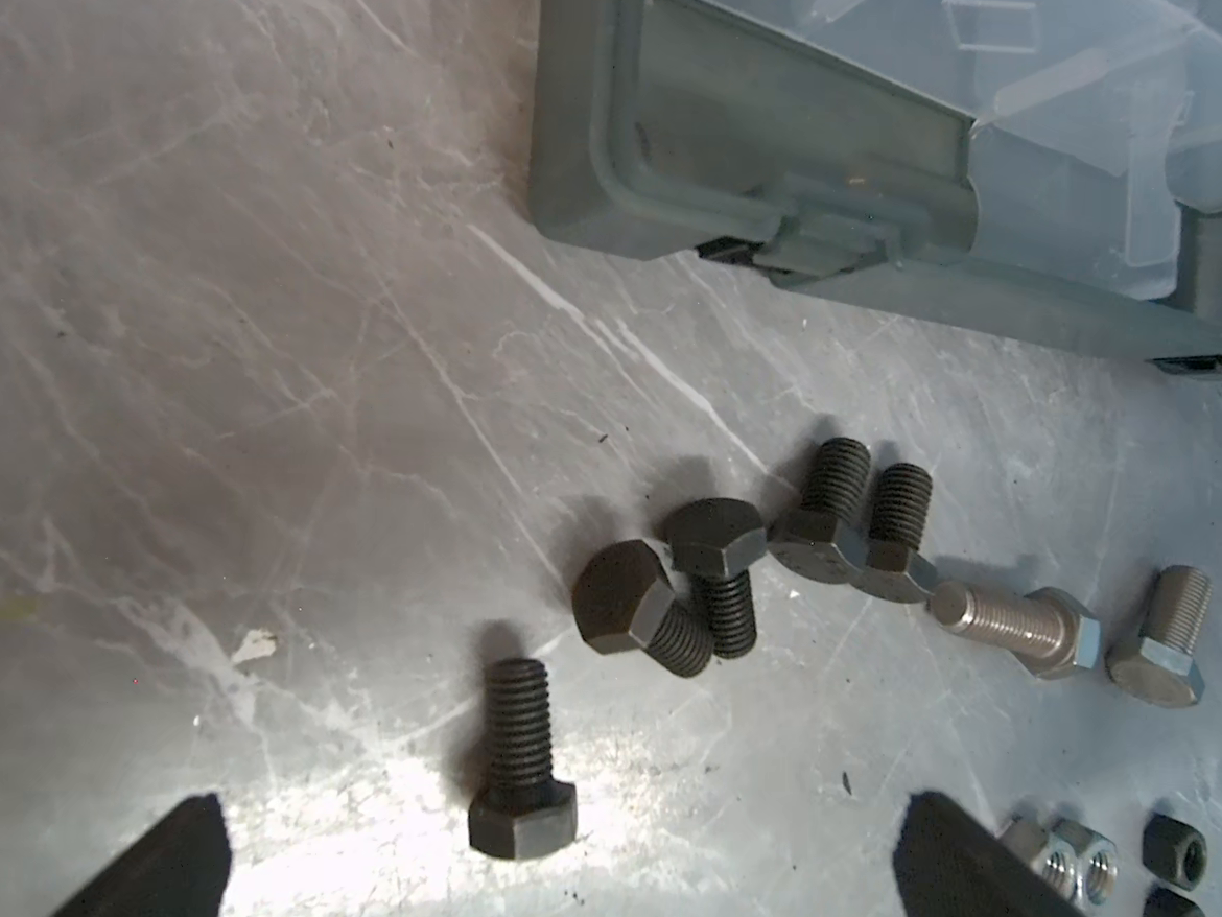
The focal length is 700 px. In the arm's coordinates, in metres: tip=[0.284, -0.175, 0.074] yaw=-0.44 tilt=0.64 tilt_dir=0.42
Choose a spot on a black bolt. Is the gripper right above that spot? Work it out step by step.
Black bolt: at (712, 533)
Going straight down, the gripper lands at: (430, 692)
Error right in the picture ≈ 0.061 m
Error up in the picture ≈ 0.030 m
Picture right, in the arm's axes = (cos(yaw), sin(yaw)) = (cos(-0.44), sin(-0.44)) = (0.905, -0.426)
Picture up, in the arm's axes = (-sin(yaw), cos(yaw)) = (0.426, 0.905)
Move = error right × picture right + error up × picture up = 0.061 × (0.905, -0.426) + 0.030 × (0.426, 0.905) = (0.068, 0.001) m
Goal = tip + move = (0.284, -0.175) + (0.068, 0.001) = (0.352, -0.174) m
Distance to move = √(0.068² + 0.001²) = 0.068 m
Lined up (within 0.02 m)? 0.068 ≥ 0.02, so no
